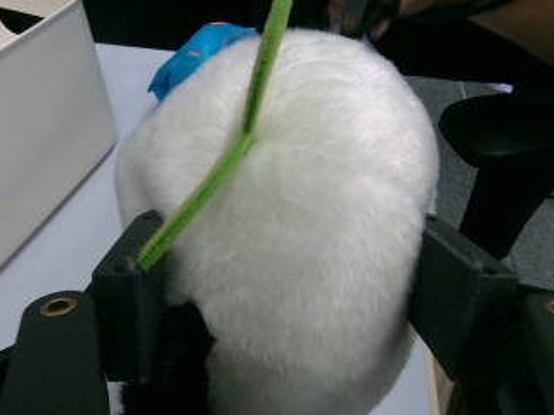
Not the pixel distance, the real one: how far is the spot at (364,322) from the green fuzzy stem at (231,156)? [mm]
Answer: 47mm
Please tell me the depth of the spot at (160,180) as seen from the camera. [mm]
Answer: 91mm
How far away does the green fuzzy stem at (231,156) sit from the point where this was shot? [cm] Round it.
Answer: 8cm
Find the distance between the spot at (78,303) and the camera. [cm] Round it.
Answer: 7cm
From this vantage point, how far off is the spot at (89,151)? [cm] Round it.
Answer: 34cm
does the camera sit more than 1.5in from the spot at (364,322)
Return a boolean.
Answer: true
